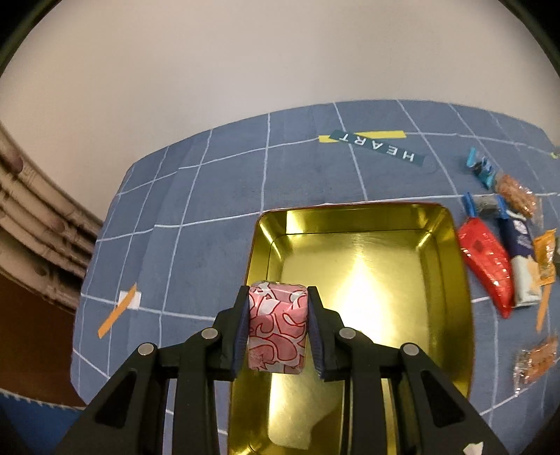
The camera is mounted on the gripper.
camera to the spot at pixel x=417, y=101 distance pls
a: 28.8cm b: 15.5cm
a: 28.8cm
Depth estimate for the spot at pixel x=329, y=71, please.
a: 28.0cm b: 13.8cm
a: 28.0cm
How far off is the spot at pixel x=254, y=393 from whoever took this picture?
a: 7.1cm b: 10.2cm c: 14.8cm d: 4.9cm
c: 14.8cm
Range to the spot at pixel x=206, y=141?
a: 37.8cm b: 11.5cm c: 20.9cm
a: 37.8cm
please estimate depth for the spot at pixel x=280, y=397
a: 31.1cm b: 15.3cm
b: 15.3cm
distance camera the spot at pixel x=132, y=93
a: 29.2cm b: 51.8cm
a: 29.2cm
